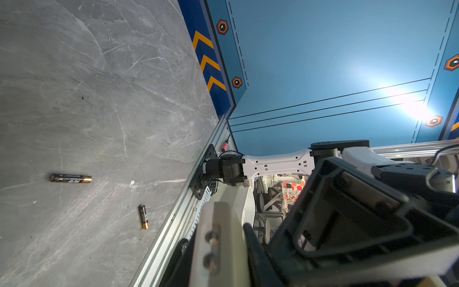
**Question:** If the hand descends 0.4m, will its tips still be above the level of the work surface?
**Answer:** no

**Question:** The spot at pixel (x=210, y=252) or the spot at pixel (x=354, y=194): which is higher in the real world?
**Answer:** the spot at pixel (x=354, y=194)

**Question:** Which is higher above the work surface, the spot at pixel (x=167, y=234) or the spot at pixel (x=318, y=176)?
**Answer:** the spot at pixel (x=318, y=176)

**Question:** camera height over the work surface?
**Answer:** 0.289m

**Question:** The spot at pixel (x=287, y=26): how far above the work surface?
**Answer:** 0.325m

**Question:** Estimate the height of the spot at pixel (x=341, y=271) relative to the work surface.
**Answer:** 0.302m

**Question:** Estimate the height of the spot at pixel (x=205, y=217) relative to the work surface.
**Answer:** 0.251m

